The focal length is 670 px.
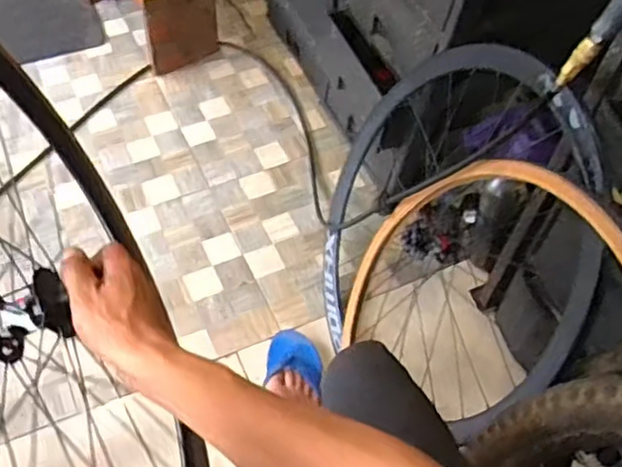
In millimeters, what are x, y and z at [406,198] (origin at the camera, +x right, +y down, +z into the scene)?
(150, -55, 1070)

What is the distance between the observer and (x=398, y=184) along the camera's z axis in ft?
4.352

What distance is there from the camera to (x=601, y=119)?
0.861m

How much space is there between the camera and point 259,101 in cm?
166.4

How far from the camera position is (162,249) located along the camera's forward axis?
1.379 metres

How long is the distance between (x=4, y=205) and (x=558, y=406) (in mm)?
1177

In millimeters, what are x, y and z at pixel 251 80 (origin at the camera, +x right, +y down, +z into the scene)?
(-154, -390, 1702)

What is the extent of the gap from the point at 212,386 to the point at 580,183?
58.7 cm

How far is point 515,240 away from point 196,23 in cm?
101.0

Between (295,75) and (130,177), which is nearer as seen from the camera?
(130,177)

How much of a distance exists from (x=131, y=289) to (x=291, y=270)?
33.60 inches

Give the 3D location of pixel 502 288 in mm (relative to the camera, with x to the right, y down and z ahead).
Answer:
(358, 104, 1270)

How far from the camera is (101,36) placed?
5.801 ft

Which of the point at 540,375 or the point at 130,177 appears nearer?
the point at 540,375

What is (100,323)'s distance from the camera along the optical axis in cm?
50.5

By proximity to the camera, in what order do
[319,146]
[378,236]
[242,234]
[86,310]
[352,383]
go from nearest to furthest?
[86,310] → [352,383] → [378,236] → [242,234] → [319,146]

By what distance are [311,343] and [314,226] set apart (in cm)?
28.0

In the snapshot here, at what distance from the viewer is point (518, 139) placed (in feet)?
3.944

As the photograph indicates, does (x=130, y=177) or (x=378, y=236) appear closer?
(x=378, y=236)

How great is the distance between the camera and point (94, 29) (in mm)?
1776

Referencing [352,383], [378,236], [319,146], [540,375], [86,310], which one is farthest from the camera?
[319,146]

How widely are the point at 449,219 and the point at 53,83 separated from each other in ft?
3.385

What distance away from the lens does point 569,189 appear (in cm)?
80.4
